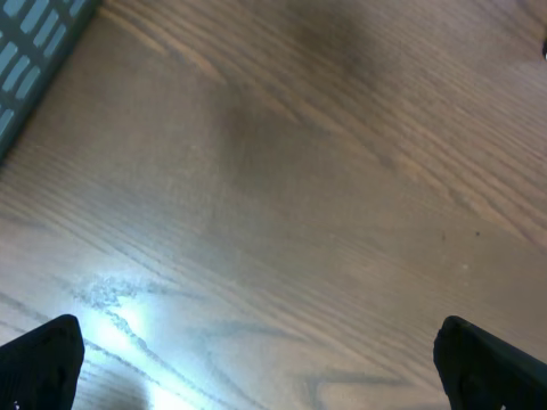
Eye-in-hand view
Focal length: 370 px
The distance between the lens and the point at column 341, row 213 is 35.4 cm.
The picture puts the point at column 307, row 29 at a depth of 35.0 cm.
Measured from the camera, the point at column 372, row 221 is 36.0 cm away.
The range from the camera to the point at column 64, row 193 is 30.8 cm.
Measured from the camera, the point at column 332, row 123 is 35.3 cm away.
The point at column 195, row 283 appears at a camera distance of 32.8 cm.
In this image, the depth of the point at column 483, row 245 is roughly 38.2 cm.
